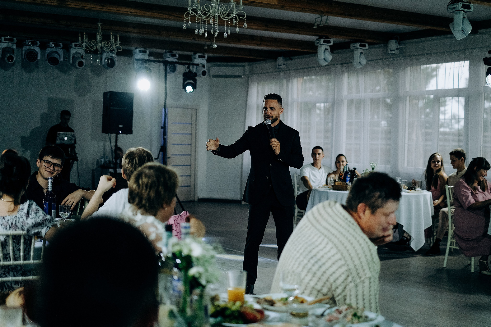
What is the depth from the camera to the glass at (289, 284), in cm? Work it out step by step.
Opposite edges: (289, 271), (289, 301)
True span parallel to the image plane ≈ 12.1 cm
Span in the image = 301 - 271 = 30 px
Focal length ≈ 720 px
Distance = focal length · true span / span in the image = 720 · 12.1 / 30 = 290.4 cm
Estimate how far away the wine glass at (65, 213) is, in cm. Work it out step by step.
Opposite edges: (64, 204), (64, 221)
True span parallel to the image plane ≈ 11.5 cm
Span in the image = 221 - 204 = 17 px
Distance = focal length · true span / span in the image = 720 · 11.5 / 17 = 487.1 cm
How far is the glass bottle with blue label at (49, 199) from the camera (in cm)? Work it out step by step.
Opposite edges: (52, 177), (52, 217)
True span parallel to the image plane ≈ 27.3 cm
Span in the image = 217 - 177 = 40 px
Distance = focal length · true span / span in the image = 720 · 27.3 / 40 = 491.4 cm
